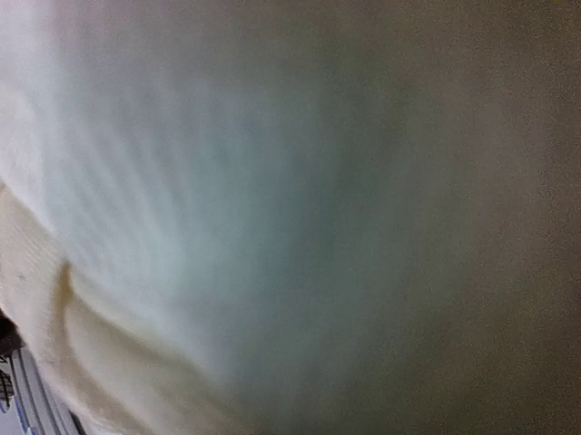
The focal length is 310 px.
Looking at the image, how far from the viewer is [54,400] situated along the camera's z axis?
16.5 cm

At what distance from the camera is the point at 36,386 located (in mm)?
180
